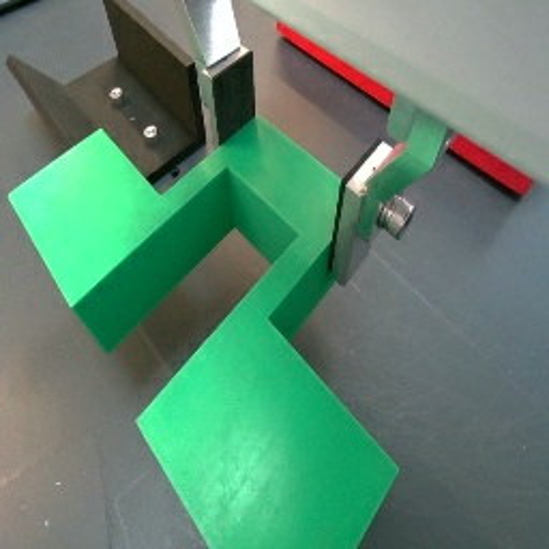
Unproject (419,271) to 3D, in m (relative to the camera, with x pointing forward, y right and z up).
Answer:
(0.200, 0.090, 0.001)

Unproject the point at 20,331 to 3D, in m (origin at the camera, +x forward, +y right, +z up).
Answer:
(0.186, -0.139, -0.024)

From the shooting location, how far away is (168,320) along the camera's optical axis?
188mm

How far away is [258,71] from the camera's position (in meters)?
0.292

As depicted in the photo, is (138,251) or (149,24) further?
(149,24)

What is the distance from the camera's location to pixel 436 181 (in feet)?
0.759

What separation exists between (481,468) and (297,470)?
10.8 cm

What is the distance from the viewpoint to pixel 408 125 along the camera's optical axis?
9.6 cm

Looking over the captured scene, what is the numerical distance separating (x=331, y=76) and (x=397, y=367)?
0.658 feet

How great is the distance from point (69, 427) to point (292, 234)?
130 millimetres

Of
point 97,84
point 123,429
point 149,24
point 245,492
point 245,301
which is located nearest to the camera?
point 245,492

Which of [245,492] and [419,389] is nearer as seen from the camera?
[245,492]

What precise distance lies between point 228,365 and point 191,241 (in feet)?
0.210

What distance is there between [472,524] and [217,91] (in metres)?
0.178

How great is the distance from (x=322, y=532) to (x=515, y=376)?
0.139m

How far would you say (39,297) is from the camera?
0.195 meters

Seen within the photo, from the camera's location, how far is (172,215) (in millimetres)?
142

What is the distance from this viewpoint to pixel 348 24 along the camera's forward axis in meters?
0.071

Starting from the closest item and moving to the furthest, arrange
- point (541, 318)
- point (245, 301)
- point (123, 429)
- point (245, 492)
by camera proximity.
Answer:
1. point (245, 492)
2. point (245, 301)
3. point (123, 429)
4. point (541, 318)

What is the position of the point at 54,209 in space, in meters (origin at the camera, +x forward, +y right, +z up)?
(0.146, -0.094, 0.021)

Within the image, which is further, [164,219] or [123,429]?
[123,429]

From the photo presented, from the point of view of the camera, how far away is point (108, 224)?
0.141 m

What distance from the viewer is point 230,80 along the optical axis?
0.146 m
